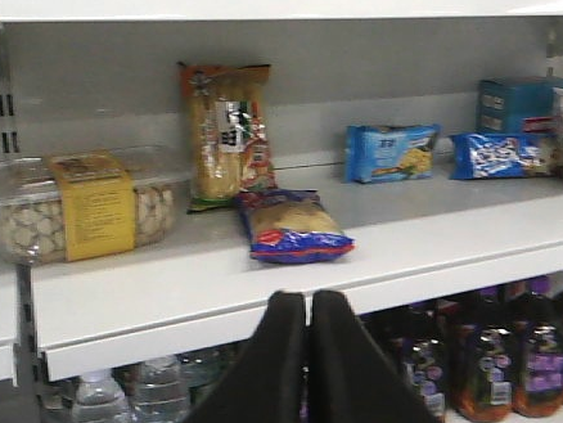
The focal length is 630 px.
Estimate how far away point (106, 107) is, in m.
0.848
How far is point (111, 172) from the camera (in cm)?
69.2
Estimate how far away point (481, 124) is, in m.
1.089
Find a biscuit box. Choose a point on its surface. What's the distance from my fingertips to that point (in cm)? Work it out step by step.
Where the fingertips would meet: at (310, 336), depth ≈ 12.0 cm
Biscuit box: at (513, 103), depth ≈ 102.1 cm
Ahead = object depth − fingertip depth = 102.1 − 12.0 = 90.1 cm
Right of the fingertips ≈ 32.7 cm
Down from the fingertips ≈ -15.0 cm
Total distance = √(ahead² + right² + down²) = √(90.1² + 32.7² + (-15.0)²) = 97.0 cm
